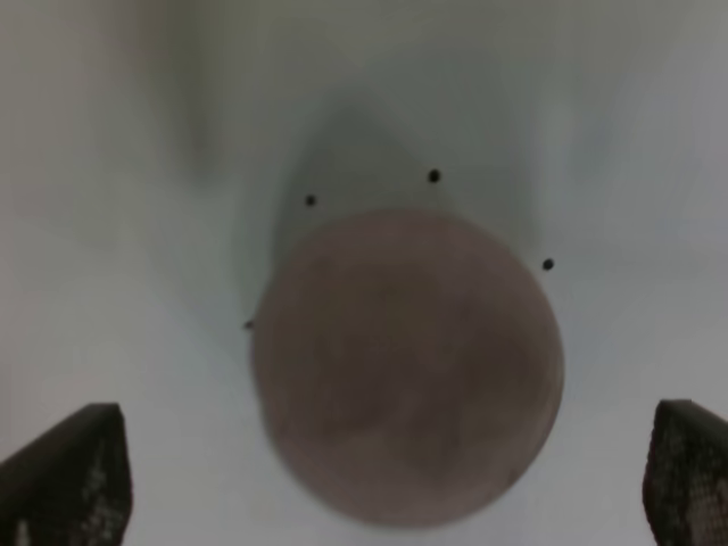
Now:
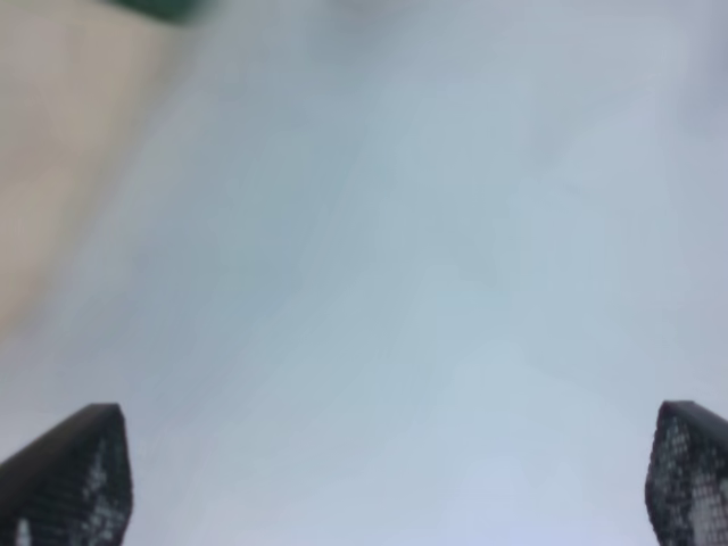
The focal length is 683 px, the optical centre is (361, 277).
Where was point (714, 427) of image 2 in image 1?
on the gripper
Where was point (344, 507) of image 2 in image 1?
out of view
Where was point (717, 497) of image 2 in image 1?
on the gripper
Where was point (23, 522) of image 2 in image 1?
on the gripper
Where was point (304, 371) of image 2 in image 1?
out of view
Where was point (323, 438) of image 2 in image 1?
out of view
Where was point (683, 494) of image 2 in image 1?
on the gripper
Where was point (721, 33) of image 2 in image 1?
out of view
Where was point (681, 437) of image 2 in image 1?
on the gripper
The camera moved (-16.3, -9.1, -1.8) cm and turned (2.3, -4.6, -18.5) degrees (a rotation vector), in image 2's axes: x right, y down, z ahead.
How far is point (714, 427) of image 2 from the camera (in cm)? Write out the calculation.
Same point in image 1: it moves with the camera, so can't triangulate
Depth ≈ 10.5 cm
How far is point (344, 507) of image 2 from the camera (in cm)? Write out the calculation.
Same point in image 1: out of view, so can't triangulate
Depth ≈ 21.4 cm
